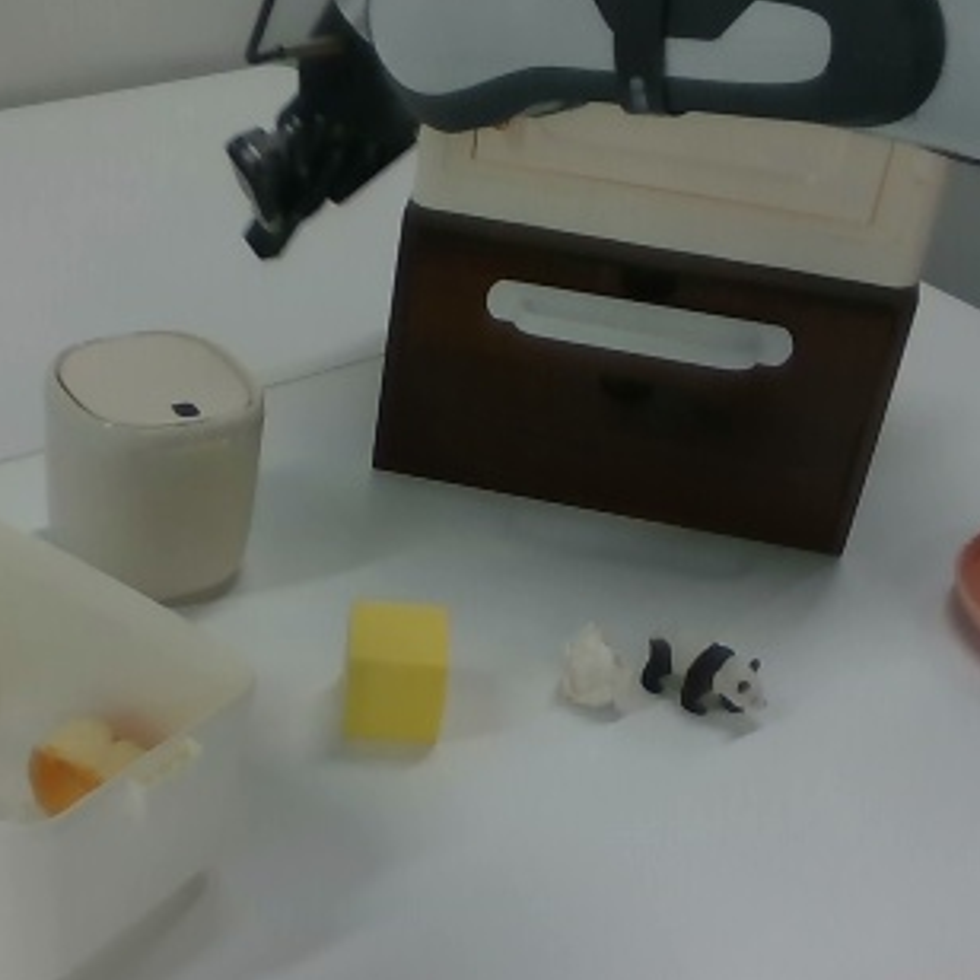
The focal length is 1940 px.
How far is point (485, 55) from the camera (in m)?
0.79
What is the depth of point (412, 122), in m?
1.00
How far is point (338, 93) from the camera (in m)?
0.99
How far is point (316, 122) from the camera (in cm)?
100.6
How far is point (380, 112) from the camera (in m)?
0.99
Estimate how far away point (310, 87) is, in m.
1.00
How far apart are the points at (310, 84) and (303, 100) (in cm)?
1.0
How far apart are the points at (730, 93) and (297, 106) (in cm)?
32.4
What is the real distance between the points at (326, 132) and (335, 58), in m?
0.05
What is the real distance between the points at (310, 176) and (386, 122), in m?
0.07
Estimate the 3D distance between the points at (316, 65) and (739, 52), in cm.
31.5
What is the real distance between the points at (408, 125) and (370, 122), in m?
0.02
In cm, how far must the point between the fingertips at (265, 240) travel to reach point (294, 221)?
3.3
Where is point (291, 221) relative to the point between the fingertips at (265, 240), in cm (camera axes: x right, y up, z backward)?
1.5, 0.6, 3.0
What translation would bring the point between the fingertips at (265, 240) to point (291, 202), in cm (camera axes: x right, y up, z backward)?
1.5, 1.3, 5.0
